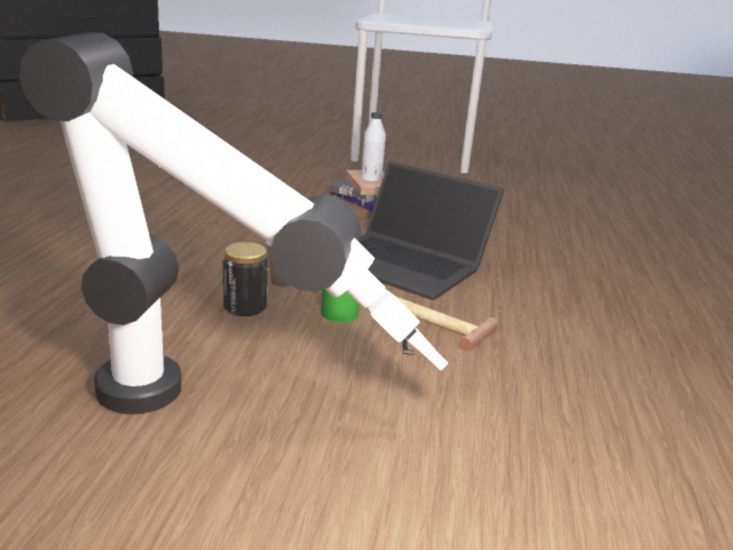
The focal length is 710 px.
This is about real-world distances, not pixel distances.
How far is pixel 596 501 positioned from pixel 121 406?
686 millimetres

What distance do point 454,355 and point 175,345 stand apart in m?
0.500

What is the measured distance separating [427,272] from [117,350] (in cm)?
76.5

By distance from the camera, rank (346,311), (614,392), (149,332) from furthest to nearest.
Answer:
(346,311) → (614,392) → (149,332)

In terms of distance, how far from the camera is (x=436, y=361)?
0.980m

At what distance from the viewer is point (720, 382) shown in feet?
4.228

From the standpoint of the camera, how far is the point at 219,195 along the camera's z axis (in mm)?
921

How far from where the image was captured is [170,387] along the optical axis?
107.5 centimetres

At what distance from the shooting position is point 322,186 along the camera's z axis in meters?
2.182

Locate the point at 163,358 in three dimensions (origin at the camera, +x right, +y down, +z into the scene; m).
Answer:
(-0.331, 0.135, 1.144)

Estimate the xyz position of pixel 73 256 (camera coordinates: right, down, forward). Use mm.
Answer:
(-657, -43, 1568)

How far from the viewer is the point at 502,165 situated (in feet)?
8.392

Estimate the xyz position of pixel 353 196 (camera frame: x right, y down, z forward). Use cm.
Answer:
(-3.7, -21.7, 196.8)

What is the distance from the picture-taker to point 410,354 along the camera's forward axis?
4.228ft

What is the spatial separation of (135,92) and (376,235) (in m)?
0.950

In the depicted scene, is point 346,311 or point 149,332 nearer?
point 149,332

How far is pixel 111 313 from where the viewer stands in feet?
3.276

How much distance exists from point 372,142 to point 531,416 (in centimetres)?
100.9

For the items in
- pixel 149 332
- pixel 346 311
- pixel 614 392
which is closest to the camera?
pixel 149 332

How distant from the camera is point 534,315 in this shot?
147.3cm

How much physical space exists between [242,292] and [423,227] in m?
0.557

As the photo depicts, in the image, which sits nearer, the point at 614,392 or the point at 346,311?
the point at 614,392
